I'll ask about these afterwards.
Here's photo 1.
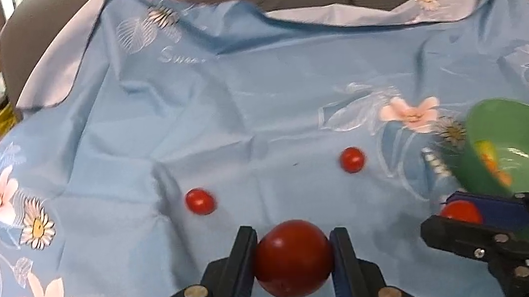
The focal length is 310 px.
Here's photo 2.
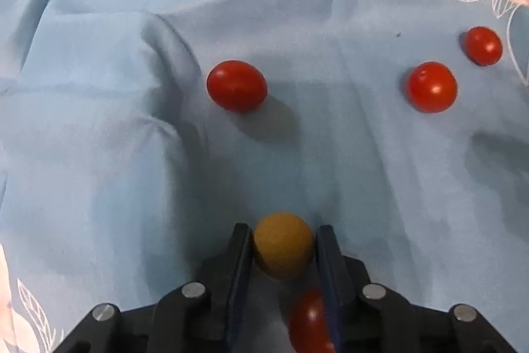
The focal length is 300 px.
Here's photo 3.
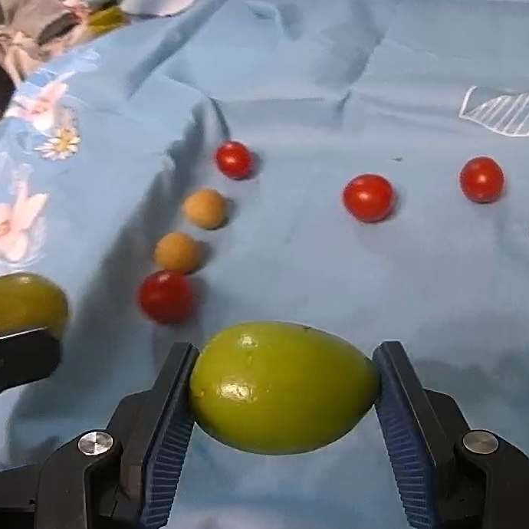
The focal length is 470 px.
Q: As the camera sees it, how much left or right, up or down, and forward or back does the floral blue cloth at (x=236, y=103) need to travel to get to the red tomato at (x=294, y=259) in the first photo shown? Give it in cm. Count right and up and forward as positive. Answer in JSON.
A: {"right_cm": 8.0, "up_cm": -11.2, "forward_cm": -29.5}
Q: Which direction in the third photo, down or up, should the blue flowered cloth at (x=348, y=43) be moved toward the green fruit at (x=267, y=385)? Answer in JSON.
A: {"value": "down"}
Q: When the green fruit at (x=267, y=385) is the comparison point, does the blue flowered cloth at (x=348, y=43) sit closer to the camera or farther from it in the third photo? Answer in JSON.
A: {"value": "farther"}
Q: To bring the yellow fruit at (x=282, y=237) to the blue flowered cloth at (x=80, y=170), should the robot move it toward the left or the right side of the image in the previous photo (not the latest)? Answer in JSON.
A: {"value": "left"}
